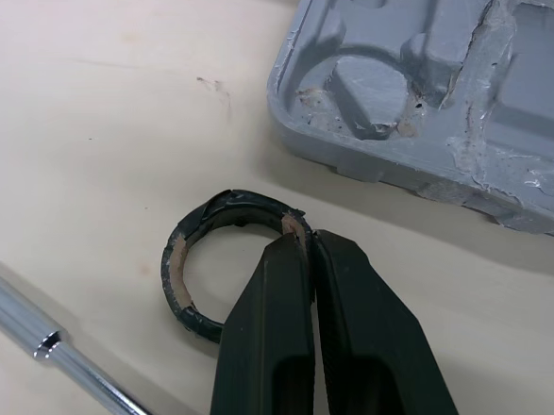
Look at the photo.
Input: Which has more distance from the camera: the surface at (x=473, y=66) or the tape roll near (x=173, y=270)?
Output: surface at (x=473, y=66)
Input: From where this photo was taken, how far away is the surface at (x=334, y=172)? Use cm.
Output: 11.7
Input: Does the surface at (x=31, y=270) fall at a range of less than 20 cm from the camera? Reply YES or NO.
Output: YES
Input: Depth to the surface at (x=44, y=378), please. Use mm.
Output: 97
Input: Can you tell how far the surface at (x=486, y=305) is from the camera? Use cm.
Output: 10.0
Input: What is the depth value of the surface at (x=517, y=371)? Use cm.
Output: 9.3
